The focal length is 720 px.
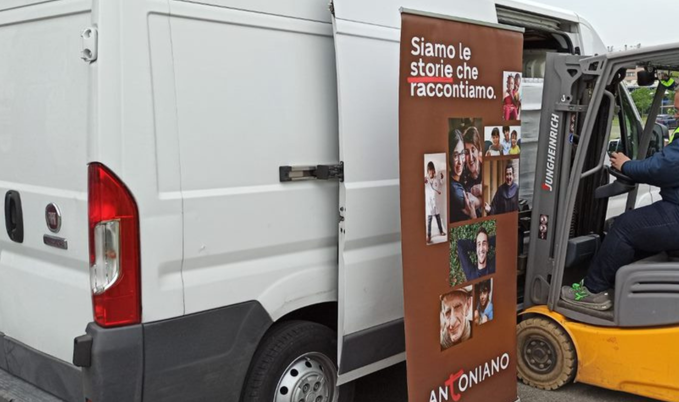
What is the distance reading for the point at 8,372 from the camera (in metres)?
3.56

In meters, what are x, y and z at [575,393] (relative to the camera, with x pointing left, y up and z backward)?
(-1.51, -1.24, -4.52)

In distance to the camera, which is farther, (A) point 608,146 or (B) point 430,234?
(A) point 608,146

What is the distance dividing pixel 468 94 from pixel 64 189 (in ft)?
6.32

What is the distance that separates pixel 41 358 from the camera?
328 centimetres

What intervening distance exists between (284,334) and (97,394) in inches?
35.6

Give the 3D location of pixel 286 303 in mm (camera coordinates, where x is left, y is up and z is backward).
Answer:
(244, -482, -3409)

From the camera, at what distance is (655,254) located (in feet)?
14.7

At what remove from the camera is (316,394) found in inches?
144

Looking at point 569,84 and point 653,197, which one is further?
point 653,197

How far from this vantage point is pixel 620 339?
13.8ft

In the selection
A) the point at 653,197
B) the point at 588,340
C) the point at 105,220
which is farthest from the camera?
the point at 653,197

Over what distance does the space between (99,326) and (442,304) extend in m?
1.59

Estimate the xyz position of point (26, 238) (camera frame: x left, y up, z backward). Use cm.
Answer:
(139, -17, -333)

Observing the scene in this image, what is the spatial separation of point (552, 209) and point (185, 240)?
8.30ft

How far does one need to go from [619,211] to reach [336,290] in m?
3.20

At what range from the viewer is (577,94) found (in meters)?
4.44

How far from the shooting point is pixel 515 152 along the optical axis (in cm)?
396

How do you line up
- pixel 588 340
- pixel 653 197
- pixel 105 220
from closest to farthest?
pixel 105 220 → pixel 588 340 → pixel 653 197

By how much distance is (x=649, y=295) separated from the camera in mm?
4099

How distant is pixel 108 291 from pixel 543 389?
9.61 feet

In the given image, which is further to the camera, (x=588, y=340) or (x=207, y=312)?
(x=588, y=340)

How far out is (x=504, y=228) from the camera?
12.9ft
